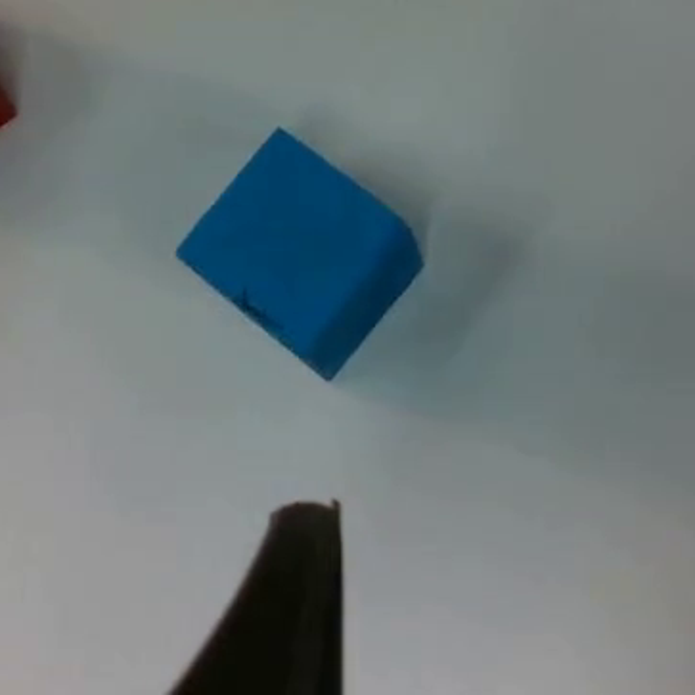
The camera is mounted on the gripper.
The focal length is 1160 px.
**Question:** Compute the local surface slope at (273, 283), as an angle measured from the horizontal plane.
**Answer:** Approx. 1 deg.

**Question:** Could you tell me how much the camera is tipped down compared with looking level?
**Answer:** Approx. 77 deg.

